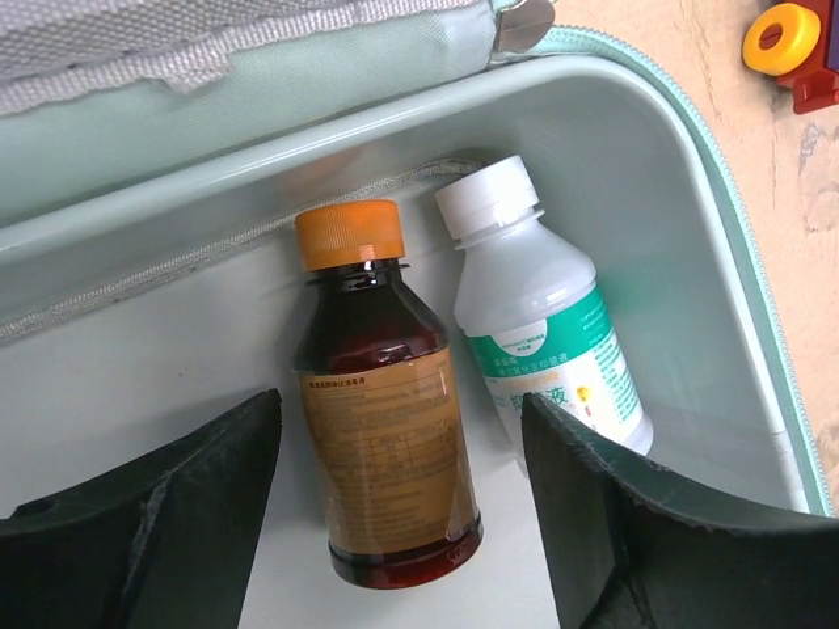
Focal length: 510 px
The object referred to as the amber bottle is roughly 97 mm long.
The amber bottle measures 39 mm across.
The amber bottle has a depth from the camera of 123 mm.
